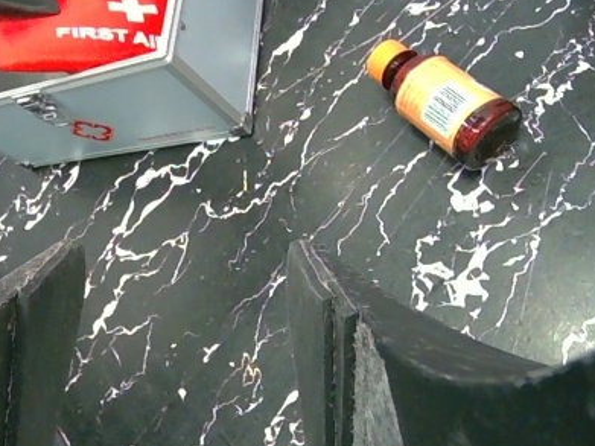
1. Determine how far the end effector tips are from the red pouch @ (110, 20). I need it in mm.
321 mm.
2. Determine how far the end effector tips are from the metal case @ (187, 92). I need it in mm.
268 mm.
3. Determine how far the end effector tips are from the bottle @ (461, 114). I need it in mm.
244 mm.
